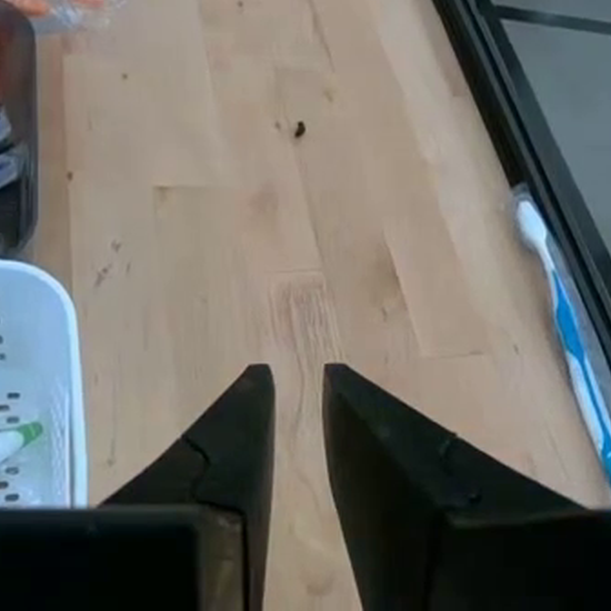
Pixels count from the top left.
If the gripper were to line up with the toothbrush located at (531, 226), would it shift left or right?
right
Tell me how much farther the gripper must advance to line up with the toothbrush located at (531, 226). [inches]
about 10.6 inches
